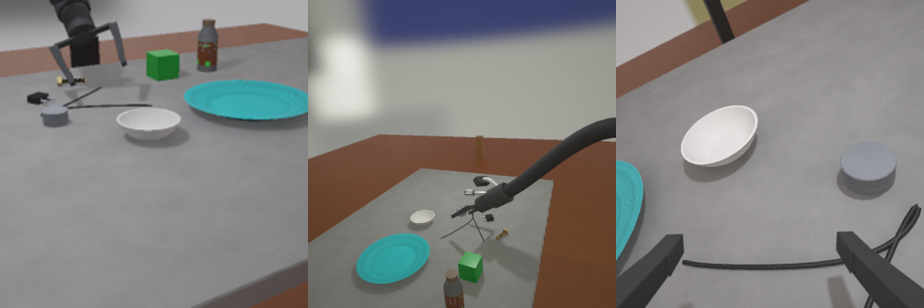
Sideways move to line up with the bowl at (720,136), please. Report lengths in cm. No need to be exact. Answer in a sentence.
The arm's lateral step to align the jaws with the bowl at (720,136) is 5 cm left.
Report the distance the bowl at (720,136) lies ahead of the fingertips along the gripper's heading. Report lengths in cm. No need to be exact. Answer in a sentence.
The gripper's remaining advance to be level with the bowl at (720,136) is 20 cm.
